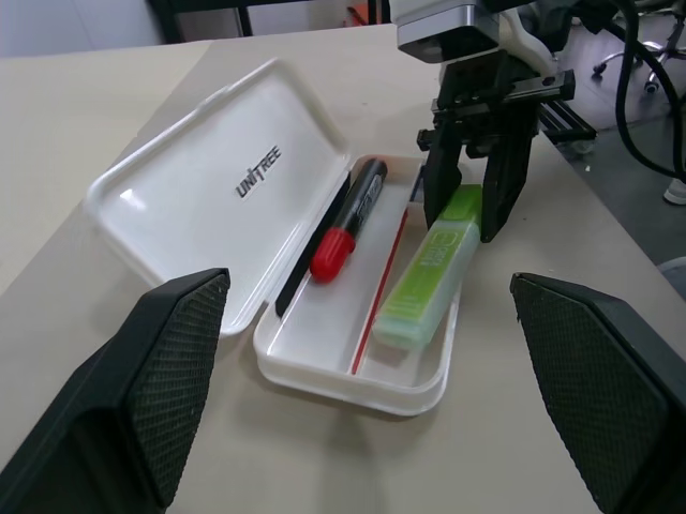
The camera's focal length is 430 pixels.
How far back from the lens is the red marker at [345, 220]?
Roughly 25.0 centimeters from the viewpoint.
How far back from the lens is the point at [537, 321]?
Roughly 9.0 centimeters from the viewpoint.
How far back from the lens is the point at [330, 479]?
Roughly 15.4 centimeters from the viewpoint.
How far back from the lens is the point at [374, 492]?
Roughly 14.9 centimeters from the viewpoint.
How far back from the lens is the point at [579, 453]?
Roughly 7.4 centimeters from the viewpoint.
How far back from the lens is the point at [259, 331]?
Roughly 19.3 centimeters from the viewpoint.
